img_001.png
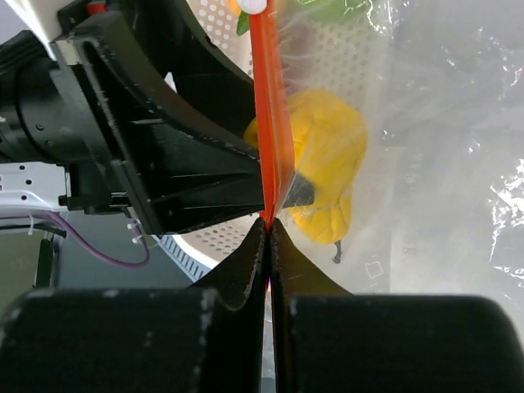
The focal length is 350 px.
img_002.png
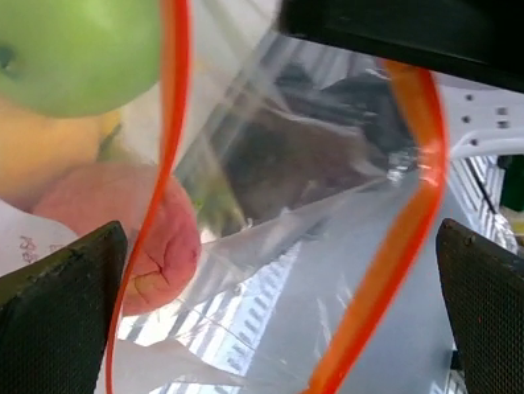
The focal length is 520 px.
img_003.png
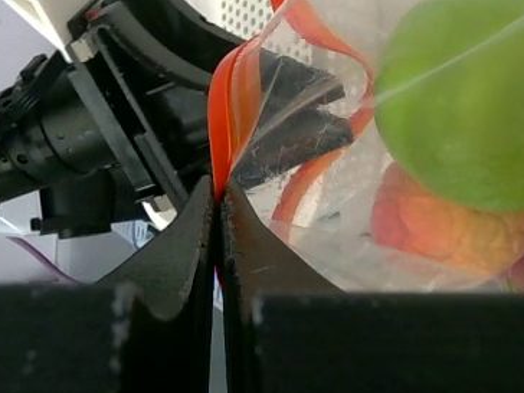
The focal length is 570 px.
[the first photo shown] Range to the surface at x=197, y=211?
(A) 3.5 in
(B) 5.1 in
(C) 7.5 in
(C)
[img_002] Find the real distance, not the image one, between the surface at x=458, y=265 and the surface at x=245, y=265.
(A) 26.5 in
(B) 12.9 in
(B)
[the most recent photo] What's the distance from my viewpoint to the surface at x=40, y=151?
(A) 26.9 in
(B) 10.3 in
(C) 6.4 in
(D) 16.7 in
(B)
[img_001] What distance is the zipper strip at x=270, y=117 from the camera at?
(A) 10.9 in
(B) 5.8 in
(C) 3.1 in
(B)
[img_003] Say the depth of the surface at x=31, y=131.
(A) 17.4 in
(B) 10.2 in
(B)
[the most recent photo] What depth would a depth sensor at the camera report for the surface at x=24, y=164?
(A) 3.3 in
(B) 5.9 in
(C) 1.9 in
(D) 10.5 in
(D)
